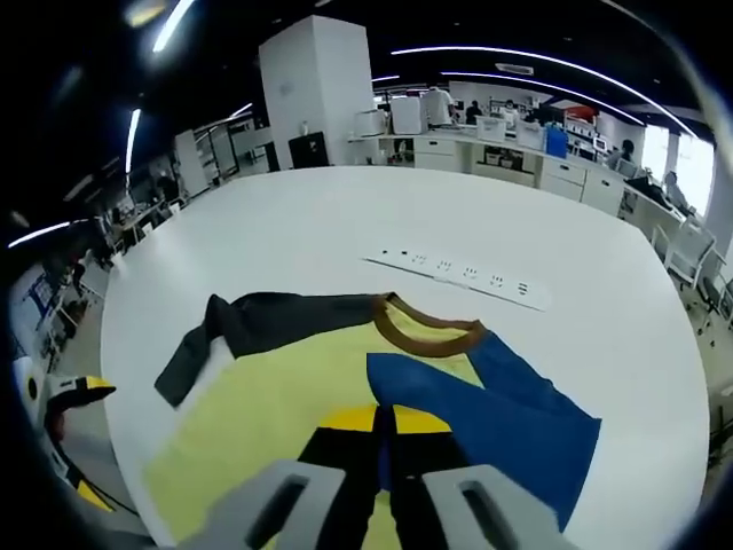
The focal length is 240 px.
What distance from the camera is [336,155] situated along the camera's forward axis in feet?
7.819

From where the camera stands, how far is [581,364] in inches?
7.90

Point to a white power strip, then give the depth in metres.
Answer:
(470, 275), 0.336 metres

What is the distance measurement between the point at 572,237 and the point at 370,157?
8.731 ft

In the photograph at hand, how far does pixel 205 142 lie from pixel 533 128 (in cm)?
650.3

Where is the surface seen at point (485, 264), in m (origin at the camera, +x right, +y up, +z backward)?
(0.166, 0.044, -0.351)

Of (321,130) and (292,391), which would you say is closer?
(292,391)

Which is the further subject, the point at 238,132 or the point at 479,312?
the point at 238,132

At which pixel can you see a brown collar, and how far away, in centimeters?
(430, 327), 27.1 centimeters

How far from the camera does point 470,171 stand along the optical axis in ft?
7.740

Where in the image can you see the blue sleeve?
(493, 401)

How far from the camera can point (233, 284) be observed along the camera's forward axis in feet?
1.270

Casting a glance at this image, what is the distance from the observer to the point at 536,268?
13.06 inches

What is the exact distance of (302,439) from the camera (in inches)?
7.38

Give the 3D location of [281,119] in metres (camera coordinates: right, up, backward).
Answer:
(-1.238, 2.191, -2.294)

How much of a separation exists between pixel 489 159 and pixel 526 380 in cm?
466.0

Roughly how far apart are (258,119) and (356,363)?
3.749 metres

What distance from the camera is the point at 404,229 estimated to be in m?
0.450

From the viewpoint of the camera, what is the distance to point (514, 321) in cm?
26.6

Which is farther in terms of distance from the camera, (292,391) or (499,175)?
(499,175)
